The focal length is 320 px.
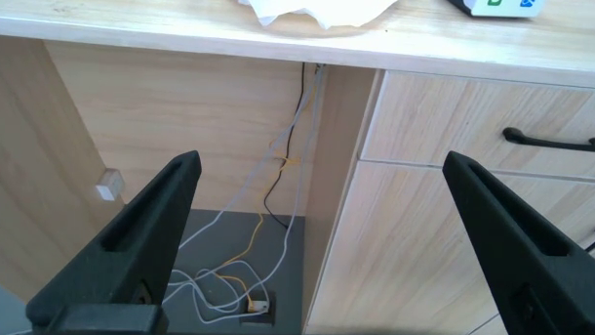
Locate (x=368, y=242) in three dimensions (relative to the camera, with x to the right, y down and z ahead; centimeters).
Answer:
(12.5, 13.3, 57.3)

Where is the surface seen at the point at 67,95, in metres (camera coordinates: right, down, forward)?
(-0.676, -0.213, 0.973)

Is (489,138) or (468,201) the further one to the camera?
(489,138)

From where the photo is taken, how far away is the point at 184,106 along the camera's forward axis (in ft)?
3.243

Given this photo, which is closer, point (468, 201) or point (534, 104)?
point (468, 201)

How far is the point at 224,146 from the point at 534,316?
3.483 feet

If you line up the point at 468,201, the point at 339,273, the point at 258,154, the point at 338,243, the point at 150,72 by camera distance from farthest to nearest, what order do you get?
the point at 258,154, the point at 150,72, the point at 339,273, the point at 338,243, the point at 468,201

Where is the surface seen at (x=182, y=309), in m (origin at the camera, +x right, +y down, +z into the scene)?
(-0.382, 0.472, 1.085)

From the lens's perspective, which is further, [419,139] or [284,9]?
[419,139]

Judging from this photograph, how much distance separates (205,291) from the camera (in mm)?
1127

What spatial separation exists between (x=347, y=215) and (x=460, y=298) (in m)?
0.404

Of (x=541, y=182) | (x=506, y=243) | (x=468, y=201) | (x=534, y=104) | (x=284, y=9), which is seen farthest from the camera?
(x=541, y=182)

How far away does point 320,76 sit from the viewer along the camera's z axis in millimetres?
849

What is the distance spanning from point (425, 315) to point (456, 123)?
0.600m

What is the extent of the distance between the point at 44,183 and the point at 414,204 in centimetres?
96.4

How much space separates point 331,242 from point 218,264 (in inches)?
28.82

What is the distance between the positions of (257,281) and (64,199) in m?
0.660

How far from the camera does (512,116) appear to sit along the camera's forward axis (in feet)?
1.218

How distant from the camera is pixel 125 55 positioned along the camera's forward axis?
2.895 ft

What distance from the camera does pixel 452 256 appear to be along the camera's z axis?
59.2 cm

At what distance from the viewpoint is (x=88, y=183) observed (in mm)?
1091

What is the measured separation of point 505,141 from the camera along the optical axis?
0.398 metres

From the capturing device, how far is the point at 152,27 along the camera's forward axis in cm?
32.7
